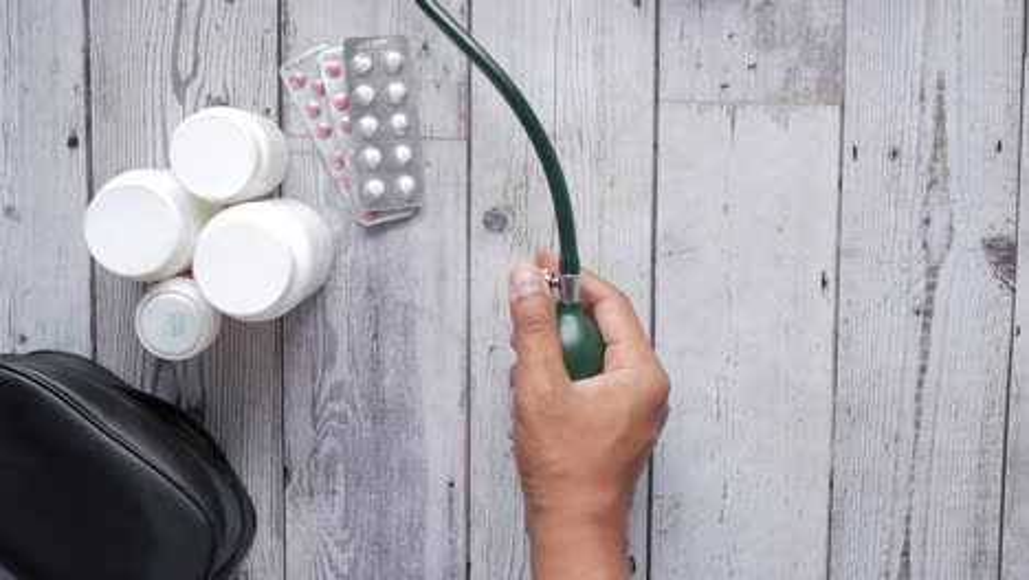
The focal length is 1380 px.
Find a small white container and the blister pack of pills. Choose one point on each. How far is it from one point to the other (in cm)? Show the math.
Small white container: at (262, 258), depth ≈ 68.9 cm
Blister pack of pills: at (328, 124), depth ≈ 74.6 cm
Difference across the image ≈ 7.8 cm
Depth difference = 74.6 - 68.9 = 5.7 cm
Distance = sqrt(difference across the image^2 + depth difference^2) = sqrt(7.8^2 + 5.7^2) = 9.7 cm
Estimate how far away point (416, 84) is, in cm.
74.6
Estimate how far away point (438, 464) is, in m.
0.764
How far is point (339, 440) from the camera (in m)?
0.766
